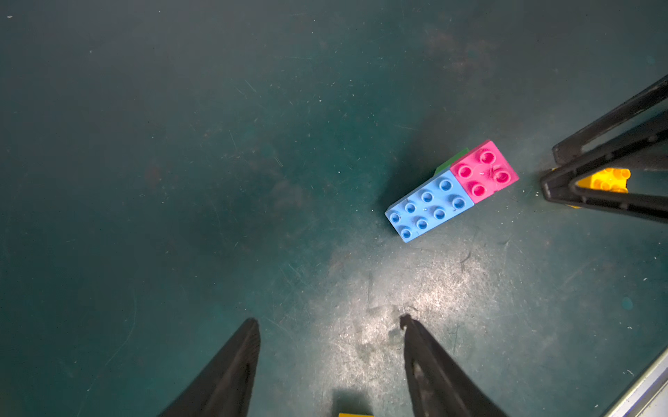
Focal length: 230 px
[request] Distance, please: fingertips to the blue brick located at x=439, y=198.
[reply] about 123 millimeters
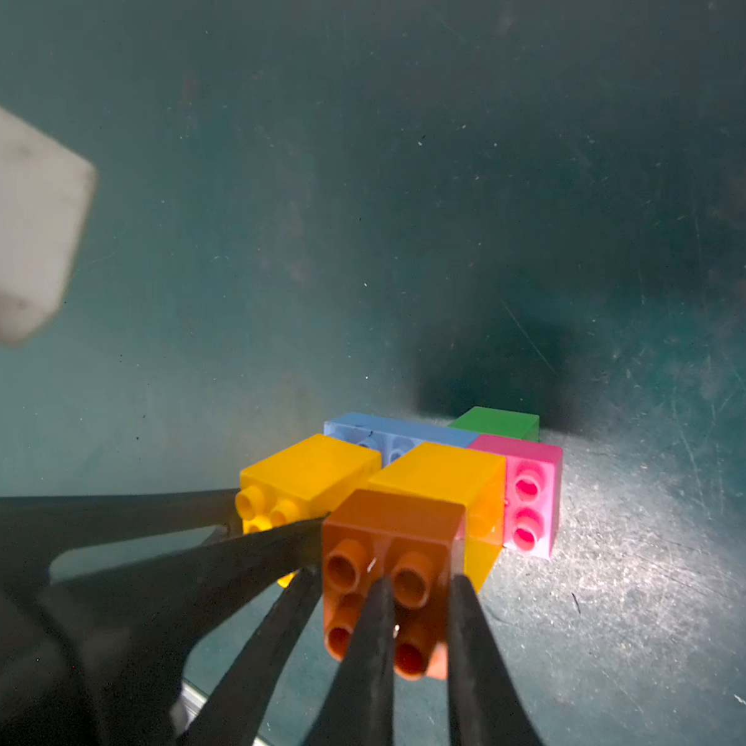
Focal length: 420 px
[request] Distance, please: fingertips to the pink brick located at x=531, y=459.
[reply] about 56 millimeters
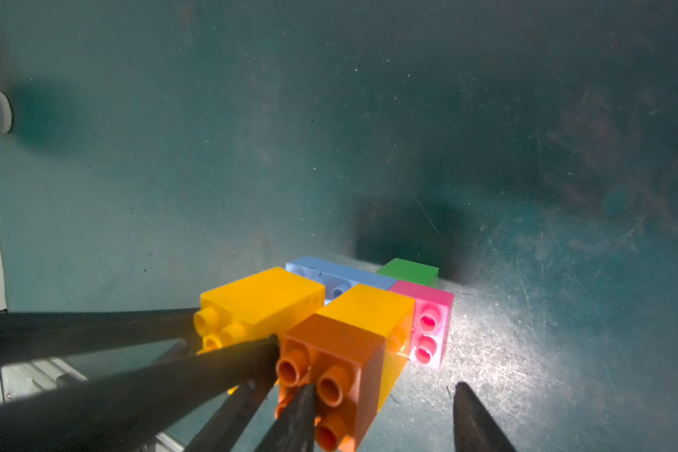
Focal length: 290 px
[request] Distance, please: fingertips to the green cube located at x=401, y=269.
[reply] about 84 millimeters
